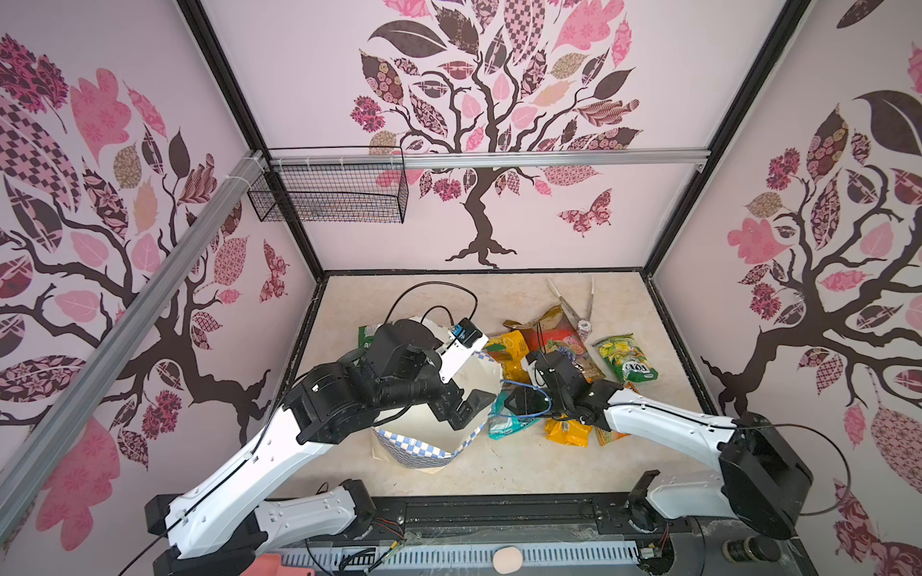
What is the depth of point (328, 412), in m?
0.38
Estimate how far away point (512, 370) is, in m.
0.93
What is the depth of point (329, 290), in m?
1.21
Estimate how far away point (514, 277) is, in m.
1.23
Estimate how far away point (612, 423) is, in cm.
59.0
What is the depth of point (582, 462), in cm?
83.9
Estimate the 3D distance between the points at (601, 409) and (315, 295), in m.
1.04
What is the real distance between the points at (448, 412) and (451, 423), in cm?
2.8
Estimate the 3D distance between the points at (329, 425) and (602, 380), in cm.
48.3
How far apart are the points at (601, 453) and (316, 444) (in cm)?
70.5
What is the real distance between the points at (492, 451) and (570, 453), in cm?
19.0
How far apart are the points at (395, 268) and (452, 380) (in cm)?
84.6
